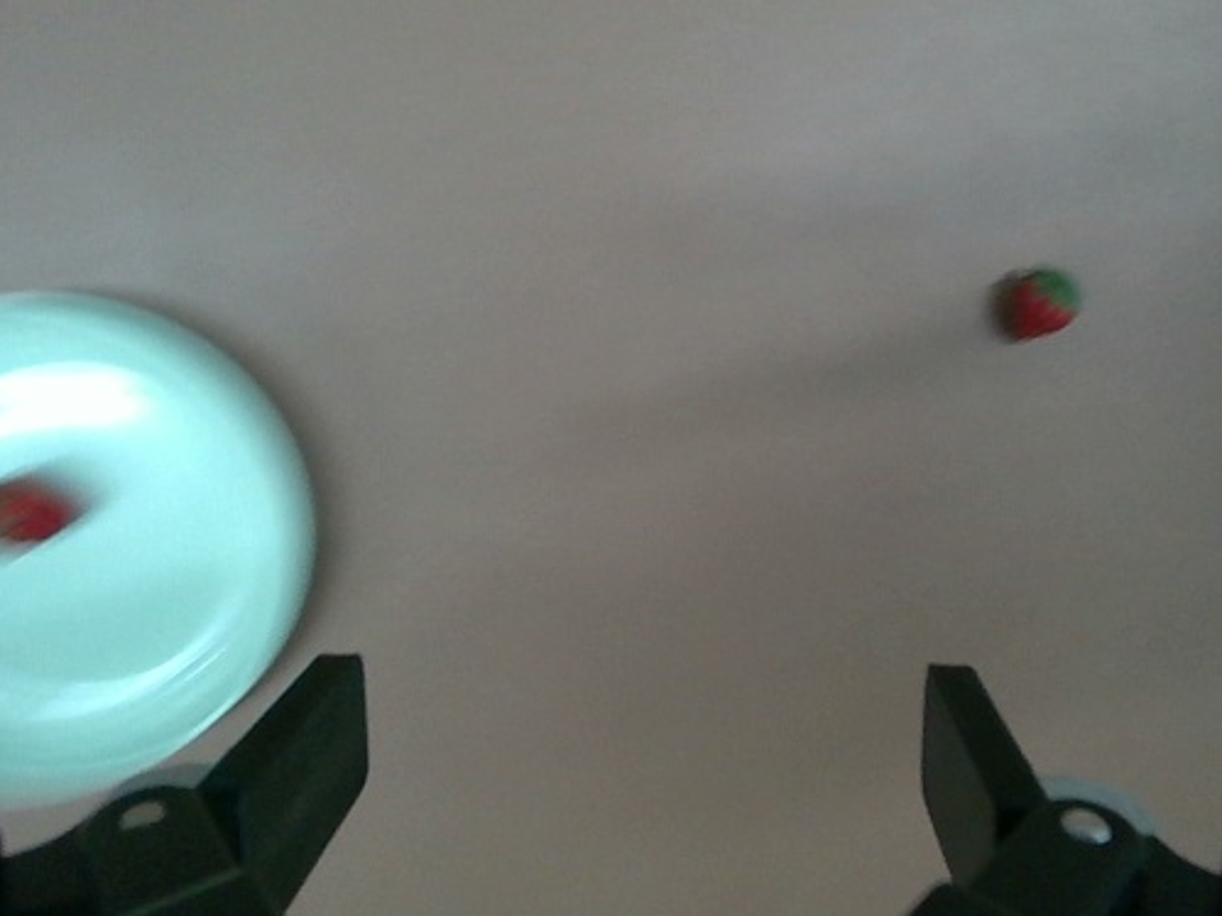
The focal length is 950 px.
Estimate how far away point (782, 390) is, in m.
0.451
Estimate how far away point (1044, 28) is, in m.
0.459
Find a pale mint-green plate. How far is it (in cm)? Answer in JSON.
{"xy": [74, 655], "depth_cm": 39.2}
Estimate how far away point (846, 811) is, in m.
0.481
